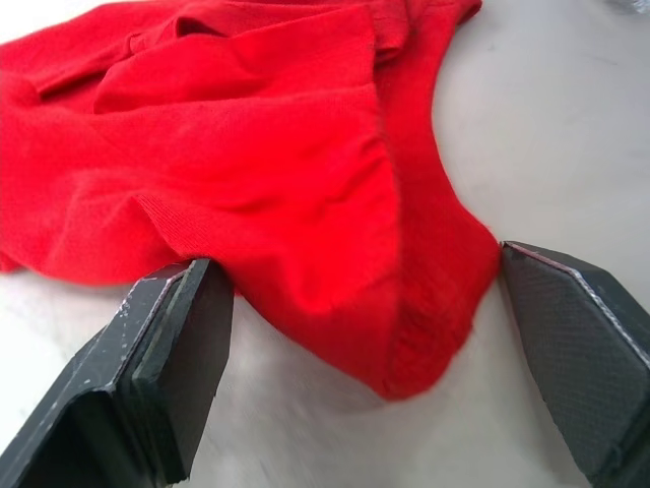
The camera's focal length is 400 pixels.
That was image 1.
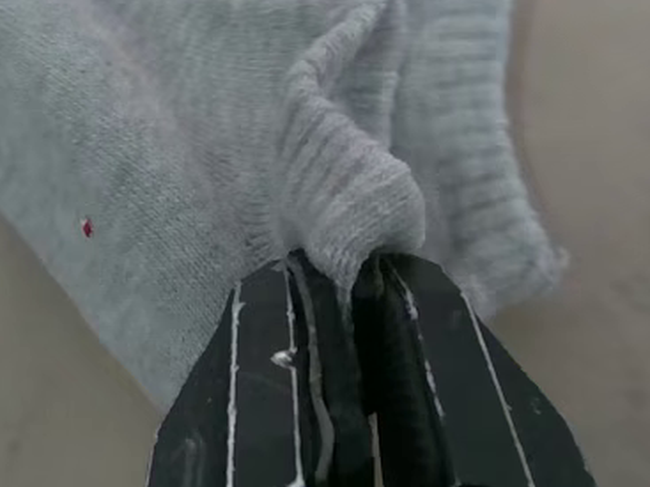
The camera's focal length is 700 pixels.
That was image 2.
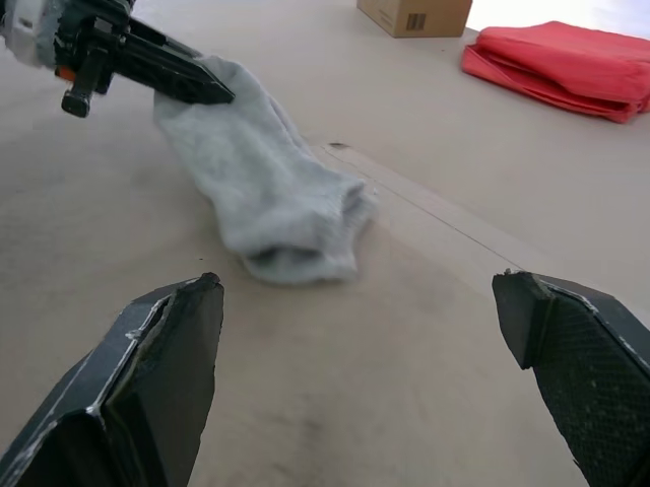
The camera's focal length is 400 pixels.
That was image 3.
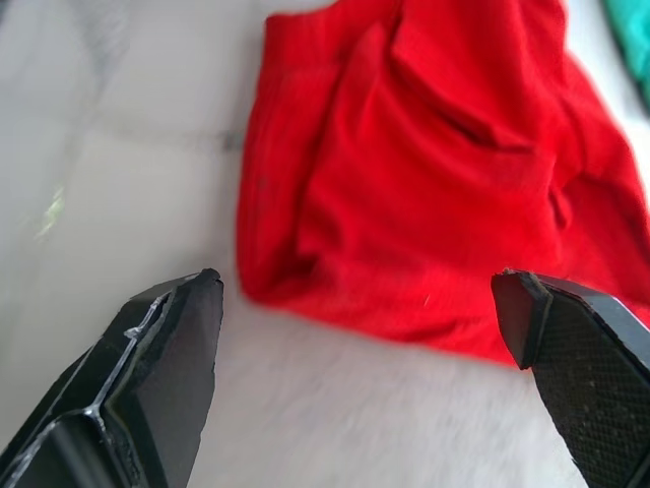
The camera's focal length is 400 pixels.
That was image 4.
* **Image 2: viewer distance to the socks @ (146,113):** 11.6 centimetres.
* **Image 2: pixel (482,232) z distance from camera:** 11.5 centimetres.
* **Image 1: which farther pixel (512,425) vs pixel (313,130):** Pixel (313,130).
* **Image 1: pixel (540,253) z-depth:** 8.4 centimetres.
